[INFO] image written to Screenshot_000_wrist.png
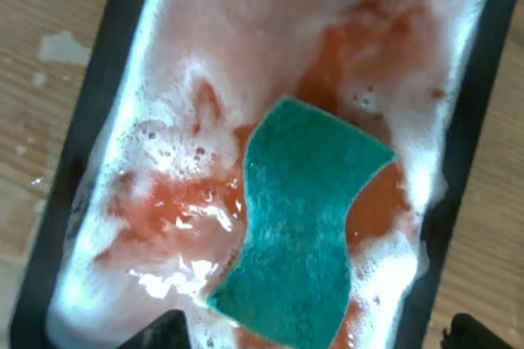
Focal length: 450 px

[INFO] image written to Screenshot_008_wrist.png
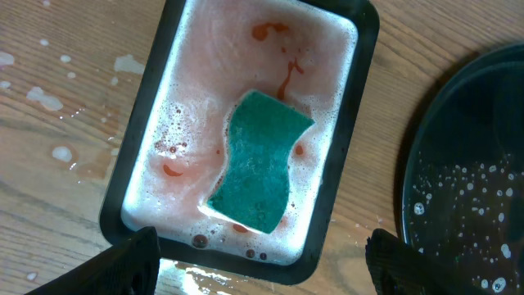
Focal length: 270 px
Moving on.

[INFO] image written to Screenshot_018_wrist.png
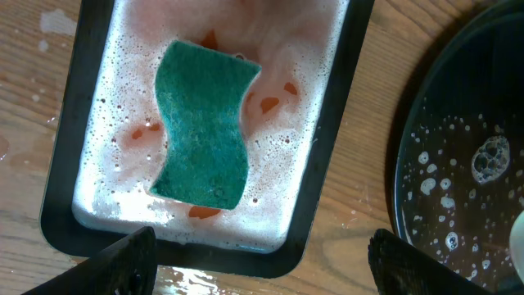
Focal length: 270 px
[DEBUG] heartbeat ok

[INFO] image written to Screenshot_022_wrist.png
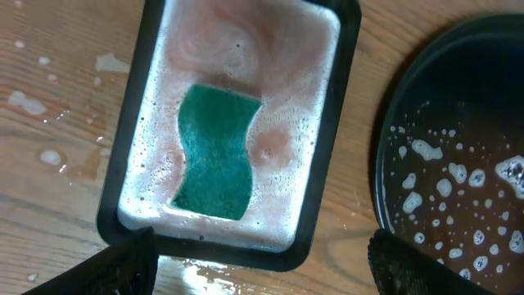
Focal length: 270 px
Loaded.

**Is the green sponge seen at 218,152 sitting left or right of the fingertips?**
left

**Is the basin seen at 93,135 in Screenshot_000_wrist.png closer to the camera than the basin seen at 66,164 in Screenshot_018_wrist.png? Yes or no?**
no

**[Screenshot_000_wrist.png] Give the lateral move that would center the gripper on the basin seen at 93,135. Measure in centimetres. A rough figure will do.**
11 centimeters left

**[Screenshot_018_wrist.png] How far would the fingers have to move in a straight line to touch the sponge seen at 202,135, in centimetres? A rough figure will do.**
12 centimeters

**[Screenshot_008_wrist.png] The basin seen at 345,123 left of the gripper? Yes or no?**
no

